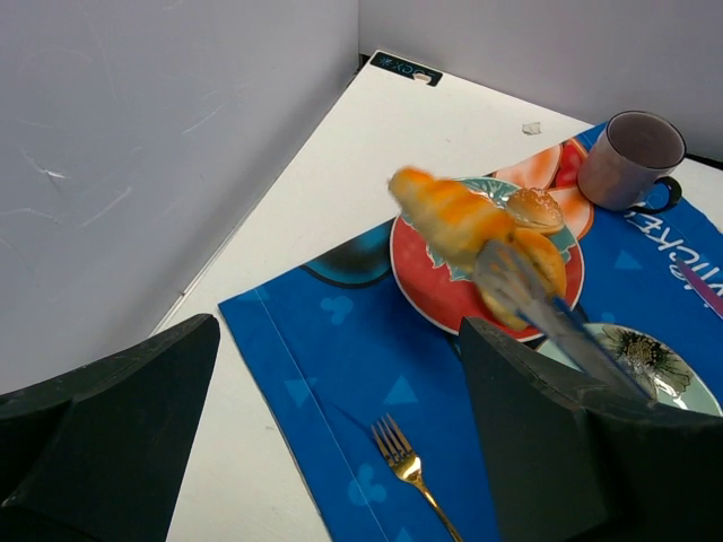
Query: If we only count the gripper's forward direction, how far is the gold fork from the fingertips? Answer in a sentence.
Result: Along the gripper's pointing direction, the gold fork lies ahead of the fingertips by 6.1 cm.
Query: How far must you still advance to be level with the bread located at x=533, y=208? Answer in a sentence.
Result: Along the tool axis, the bread located at x=533, y=208 sits beyond the tool tip by 27.2 cm.
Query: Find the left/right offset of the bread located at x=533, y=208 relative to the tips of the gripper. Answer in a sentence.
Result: Centering the tool tip on the bread located at x=533, y=208 calls for a sideways translation of 19.5 cm to the right.
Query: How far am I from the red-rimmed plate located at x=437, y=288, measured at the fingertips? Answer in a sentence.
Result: From the fingertips, the distance to the red-rimmed plate comes to 35.5 cm.
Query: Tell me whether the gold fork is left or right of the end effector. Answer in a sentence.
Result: Horizontally, the gold fork is offset from the gripper to the right.
